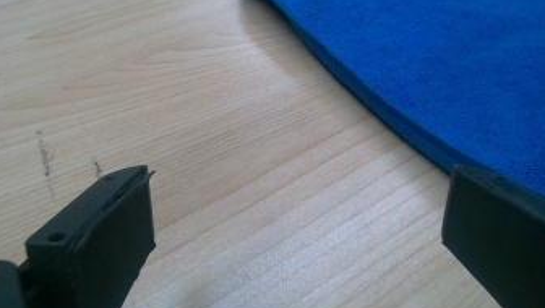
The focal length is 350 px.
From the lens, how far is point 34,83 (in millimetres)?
189

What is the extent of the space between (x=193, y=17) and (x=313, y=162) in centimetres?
13.4

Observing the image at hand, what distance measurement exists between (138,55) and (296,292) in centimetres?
15.9

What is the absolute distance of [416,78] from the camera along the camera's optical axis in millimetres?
198

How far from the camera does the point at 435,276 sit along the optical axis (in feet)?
0.450

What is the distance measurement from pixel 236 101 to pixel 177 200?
0.064m

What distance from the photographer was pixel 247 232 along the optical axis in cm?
14.4

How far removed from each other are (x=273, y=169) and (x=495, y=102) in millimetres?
126

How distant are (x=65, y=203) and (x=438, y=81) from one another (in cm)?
19.7

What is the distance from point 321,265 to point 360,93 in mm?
95

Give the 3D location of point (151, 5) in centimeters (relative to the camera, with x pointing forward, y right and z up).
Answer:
(23.6, -8.2, 10.0)

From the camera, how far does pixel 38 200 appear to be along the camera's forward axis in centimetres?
14.8

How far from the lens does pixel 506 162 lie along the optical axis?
16.8 cm

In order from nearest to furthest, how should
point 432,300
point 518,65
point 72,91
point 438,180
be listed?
point 432,300 → point 438,180 → point 72,91 → point 518,65

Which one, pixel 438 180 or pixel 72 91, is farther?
pixel 72 91

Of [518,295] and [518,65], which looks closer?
[518,295]

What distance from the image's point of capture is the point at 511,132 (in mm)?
179

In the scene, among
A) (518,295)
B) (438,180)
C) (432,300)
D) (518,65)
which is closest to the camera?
(518,295)

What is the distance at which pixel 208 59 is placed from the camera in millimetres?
206

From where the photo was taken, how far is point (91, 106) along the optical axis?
7.13 inches

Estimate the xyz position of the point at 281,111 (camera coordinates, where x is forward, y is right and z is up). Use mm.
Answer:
(184, 4, 22)

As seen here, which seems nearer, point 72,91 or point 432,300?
point 432,300

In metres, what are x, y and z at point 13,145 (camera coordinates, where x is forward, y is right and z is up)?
(0.165, -0.125, 0.004)
